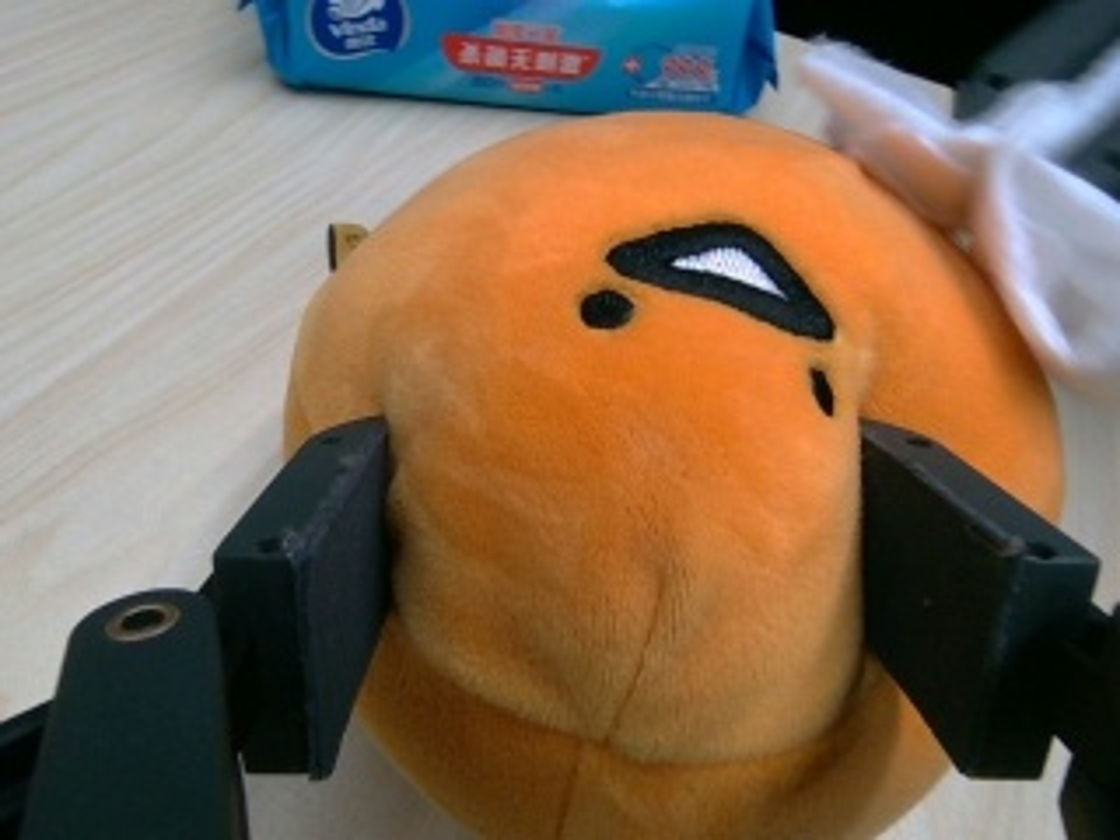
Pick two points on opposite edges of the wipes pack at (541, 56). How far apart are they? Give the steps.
True size ~ 20.3 cm
Opposite edges: (267, 56), (775, 56)
Size in the image = 775 - 267 = 508 px
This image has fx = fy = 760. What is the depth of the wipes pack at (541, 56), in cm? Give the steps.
Distance from the camera = focal length * true size / size in the image = 760 * 20.3 / 508 = 30.4 cm
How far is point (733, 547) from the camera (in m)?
0.071
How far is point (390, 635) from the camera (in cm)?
8.7
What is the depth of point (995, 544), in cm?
6.5
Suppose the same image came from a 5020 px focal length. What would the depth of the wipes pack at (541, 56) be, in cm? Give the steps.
Distance from the camera = focal length * true size / size in the image = 5020 * 20.3 / 508 = 200.6 cm
